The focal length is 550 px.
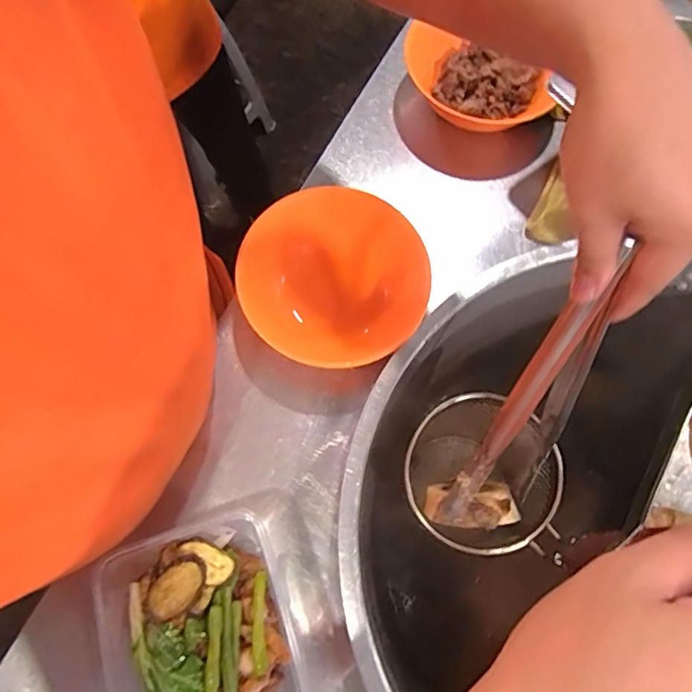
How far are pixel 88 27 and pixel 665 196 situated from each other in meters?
0.264

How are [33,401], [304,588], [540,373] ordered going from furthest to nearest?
[304,588] > [540,373] > [33,401]

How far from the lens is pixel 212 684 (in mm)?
375

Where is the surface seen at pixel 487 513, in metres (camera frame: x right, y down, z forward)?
(0.093, 0.110, 0.362)

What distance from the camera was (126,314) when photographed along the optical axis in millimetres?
295

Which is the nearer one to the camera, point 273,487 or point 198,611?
point 198,611

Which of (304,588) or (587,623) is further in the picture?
(304,588)

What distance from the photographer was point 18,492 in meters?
0.259

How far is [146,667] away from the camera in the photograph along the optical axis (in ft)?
1.192

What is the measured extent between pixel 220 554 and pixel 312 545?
0.077 metres

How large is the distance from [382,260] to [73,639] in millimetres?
386

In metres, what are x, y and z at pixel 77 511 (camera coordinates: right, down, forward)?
(-0.145, 0.089, 0.297)

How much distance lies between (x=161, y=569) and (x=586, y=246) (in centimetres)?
34.0

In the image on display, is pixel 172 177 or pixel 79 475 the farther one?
pixel 172 177

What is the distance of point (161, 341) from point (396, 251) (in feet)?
0.740

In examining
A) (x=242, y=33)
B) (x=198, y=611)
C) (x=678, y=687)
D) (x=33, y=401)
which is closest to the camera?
(x=678, y=687)

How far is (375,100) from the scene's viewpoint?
566mm

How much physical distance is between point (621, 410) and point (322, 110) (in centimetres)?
158.4

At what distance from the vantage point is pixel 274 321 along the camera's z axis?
0.457 m

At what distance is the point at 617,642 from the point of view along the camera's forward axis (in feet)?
0.542

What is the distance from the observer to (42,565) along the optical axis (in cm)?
27.9

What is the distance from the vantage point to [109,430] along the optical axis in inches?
12.08

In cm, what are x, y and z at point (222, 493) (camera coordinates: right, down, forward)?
(-10.1, 12.1, 45.1)
